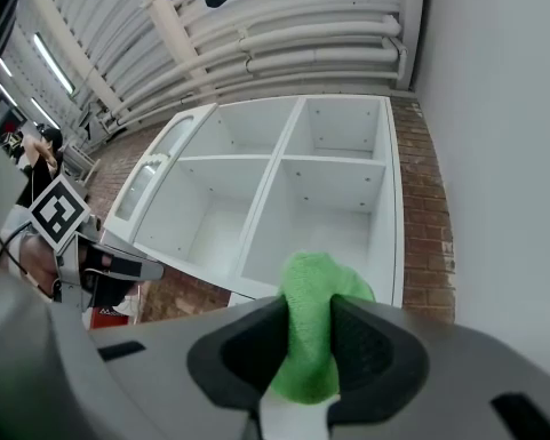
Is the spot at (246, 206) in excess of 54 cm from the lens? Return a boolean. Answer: True
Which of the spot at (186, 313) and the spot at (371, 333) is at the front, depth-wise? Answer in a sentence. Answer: Between the spot at (186, 313) and the spot at (371, 333), the lens is nearest to the spot at (371, 333).
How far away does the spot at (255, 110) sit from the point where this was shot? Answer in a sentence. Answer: Measured from the camera, the spot at (255, 110) is 65.9 cm away.
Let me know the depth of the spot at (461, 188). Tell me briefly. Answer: The spot at (461, 188) is at a depth of 40.0 cm.
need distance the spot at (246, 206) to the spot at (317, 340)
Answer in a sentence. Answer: In the real scene, the spot at (246, 206) and the spot at (317, 340) are separated by 65.0 cm, point to point.
